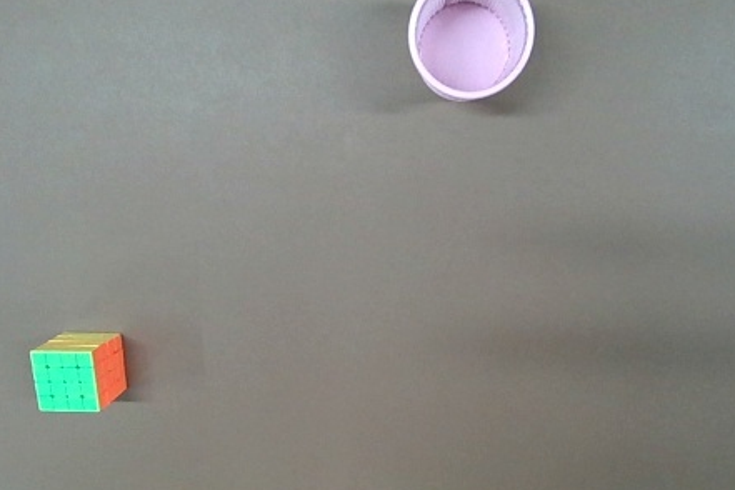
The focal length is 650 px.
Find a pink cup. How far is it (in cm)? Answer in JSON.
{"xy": [470, 20], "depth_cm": 54.5}
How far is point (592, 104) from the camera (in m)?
0.56
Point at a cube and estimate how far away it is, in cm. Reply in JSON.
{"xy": [77, 370], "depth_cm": 59.0}
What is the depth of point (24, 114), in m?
0.59
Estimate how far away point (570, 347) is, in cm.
61.6
